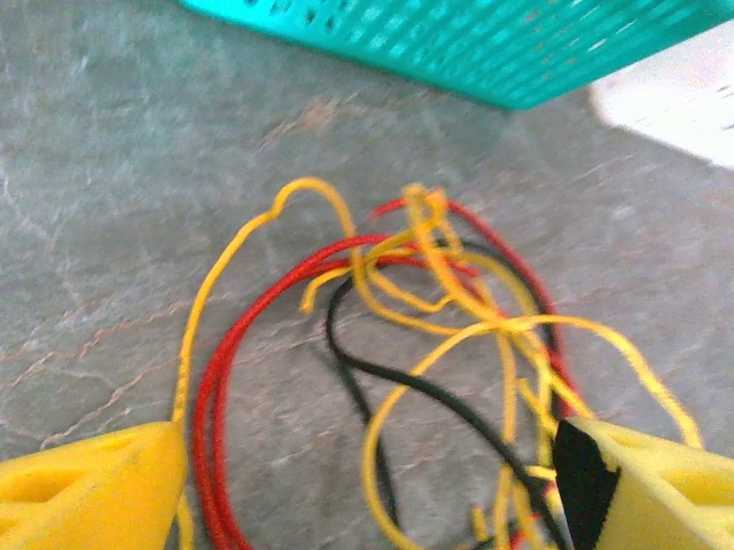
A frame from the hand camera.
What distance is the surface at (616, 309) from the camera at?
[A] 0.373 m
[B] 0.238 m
B
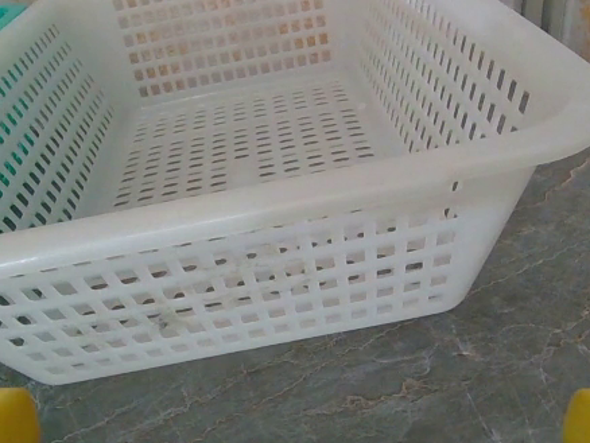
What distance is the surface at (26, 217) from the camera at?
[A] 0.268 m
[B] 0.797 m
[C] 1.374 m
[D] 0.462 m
A
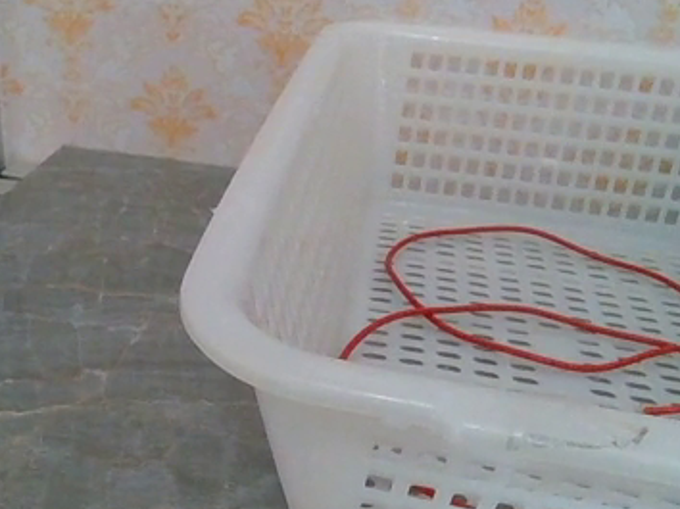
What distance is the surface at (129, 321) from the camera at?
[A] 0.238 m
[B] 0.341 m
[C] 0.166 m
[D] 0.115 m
B
